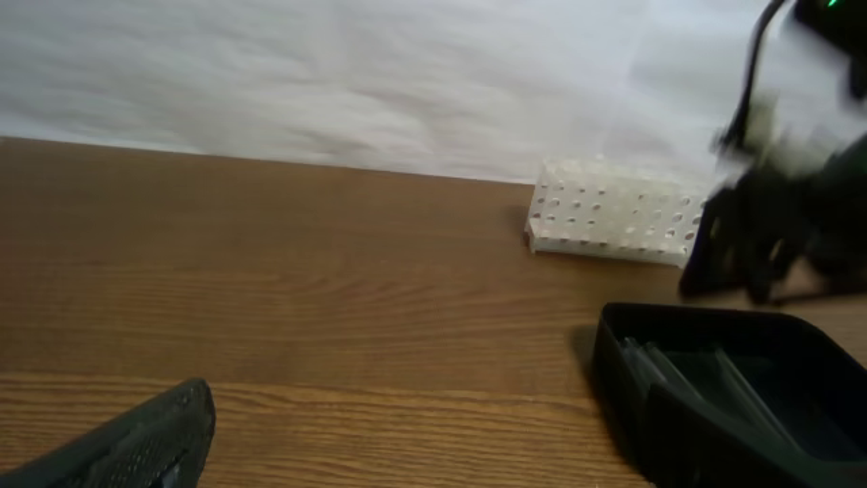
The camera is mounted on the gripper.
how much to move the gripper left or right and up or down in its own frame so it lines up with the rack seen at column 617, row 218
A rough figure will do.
19 centimeters right / 11 centimeters down

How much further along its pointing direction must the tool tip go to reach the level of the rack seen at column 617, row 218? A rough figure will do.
37 centimeters

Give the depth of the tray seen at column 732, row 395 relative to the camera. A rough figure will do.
33 centimeters

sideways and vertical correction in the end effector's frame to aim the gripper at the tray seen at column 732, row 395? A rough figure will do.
23 centimeters right / 18 centimeters down

